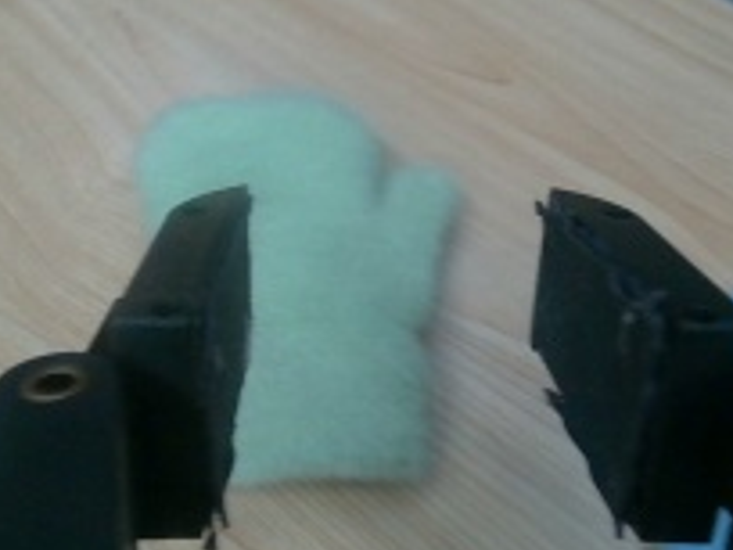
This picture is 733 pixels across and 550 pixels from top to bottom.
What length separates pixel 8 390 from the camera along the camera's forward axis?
2.65 inches

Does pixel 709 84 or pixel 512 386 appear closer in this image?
pixel 512 386

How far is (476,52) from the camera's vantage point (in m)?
0.26

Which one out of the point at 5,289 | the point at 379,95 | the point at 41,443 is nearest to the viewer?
the point at 41,443

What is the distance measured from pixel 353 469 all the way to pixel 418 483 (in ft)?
0.07

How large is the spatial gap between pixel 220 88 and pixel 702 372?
0.20 meters

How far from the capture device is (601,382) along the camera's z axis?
0.282 ft

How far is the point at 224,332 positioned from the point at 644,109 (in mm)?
206

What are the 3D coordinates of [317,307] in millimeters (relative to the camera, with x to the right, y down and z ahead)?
(-12, 8, 197)

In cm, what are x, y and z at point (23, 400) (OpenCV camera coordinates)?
(-3.0, 1.1, 6.6)

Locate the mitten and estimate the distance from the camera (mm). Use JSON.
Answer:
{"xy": [332, 310], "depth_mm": 197}

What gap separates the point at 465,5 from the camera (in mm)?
268

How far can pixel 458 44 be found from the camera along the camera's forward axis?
261mm

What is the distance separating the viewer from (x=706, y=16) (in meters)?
0.27

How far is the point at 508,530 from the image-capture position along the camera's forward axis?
197mm

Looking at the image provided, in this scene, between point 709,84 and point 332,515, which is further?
point 709,84

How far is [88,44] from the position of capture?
257mm

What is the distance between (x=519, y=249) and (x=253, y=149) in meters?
0.08
